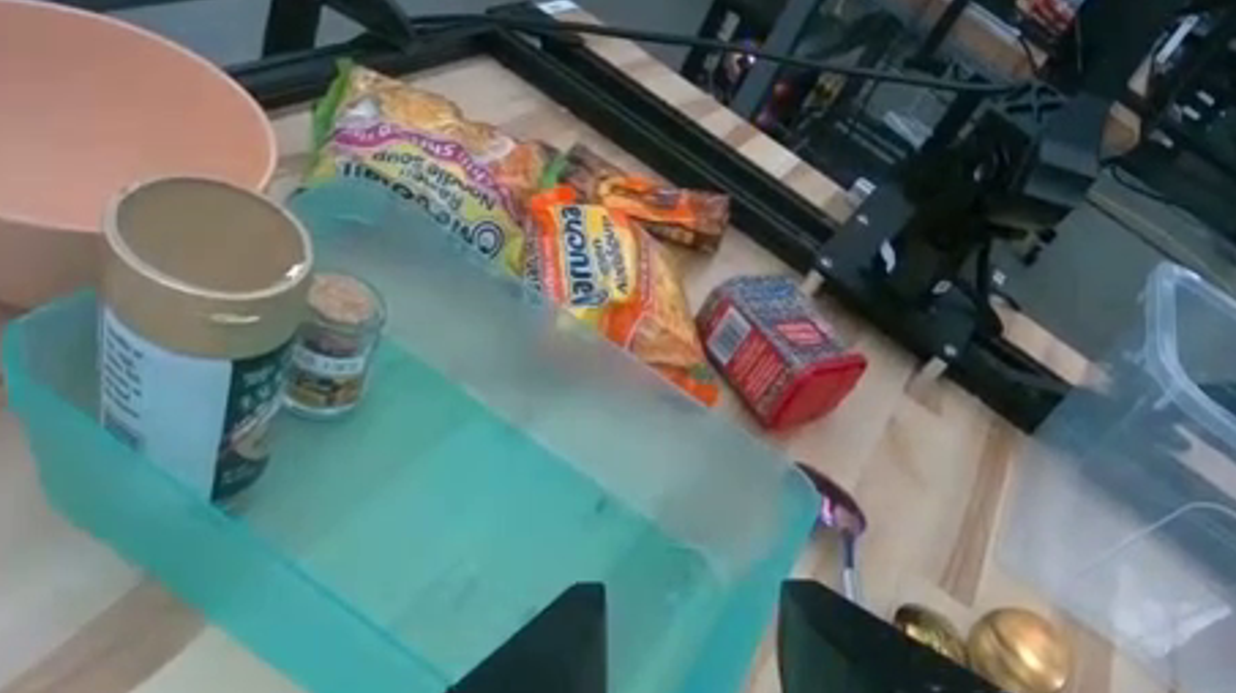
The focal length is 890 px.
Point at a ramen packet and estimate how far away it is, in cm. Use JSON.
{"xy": [396, 143], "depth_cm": 46.5}
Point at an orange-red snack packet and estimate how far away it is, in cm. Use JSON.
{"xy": [598, 268], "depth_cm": 47.7}
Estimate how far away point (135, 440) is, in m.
0.29
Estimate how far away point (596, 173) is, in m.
0.62
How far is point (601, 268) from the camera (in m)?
0.48
